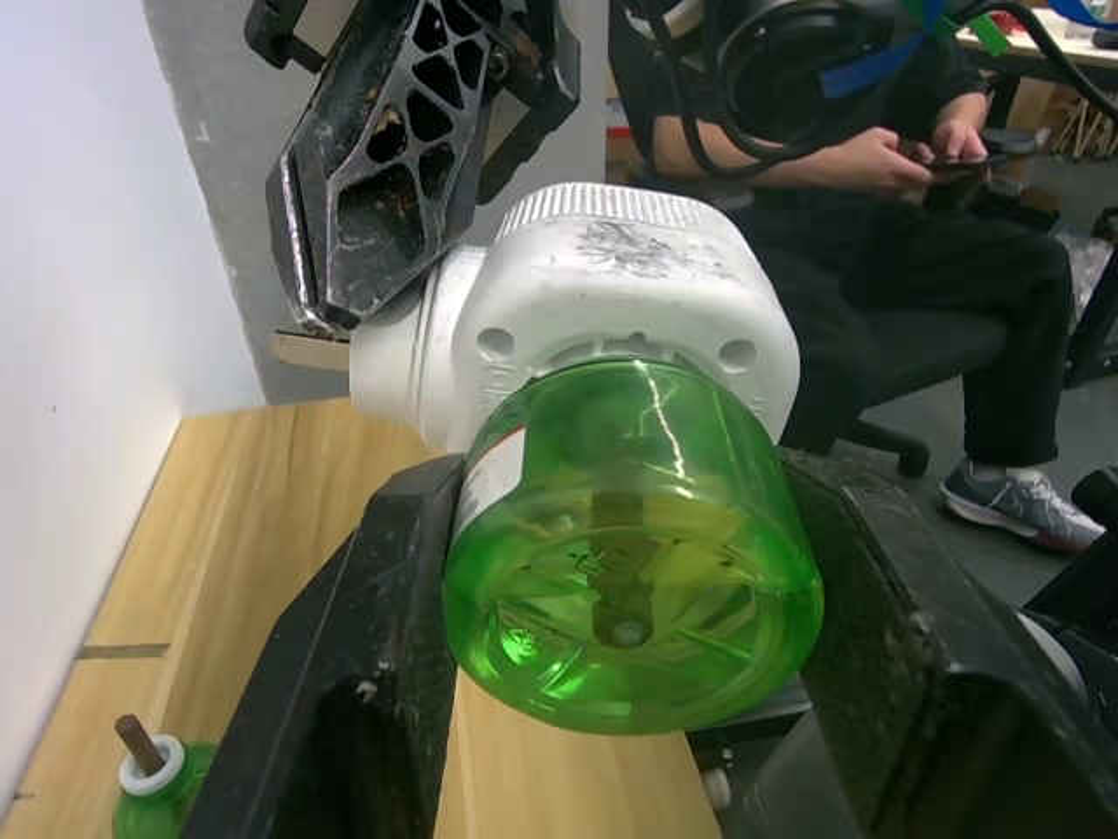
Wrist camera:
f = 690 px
Is this statement true or false: the small white cap near <142, 785> is not to the right of the green liquid bottle near <634, 589>?
true
First claim: the green liquid bottle near <634, 589> is closer to the camera than the small white cap near <142, 785>. Second claim: the small white cap near <142, 785> is closer to the camera than the green liquid bottle near <634, 589>. Which should be accepted, the second claim or the first claim?
the first claim
Suppose a hand passes sideways just in front of the lens, blocking the small white cap near <142, 785> later than the green liquid bottle near <634, 589>. From which side, right or left, did it enter?
right
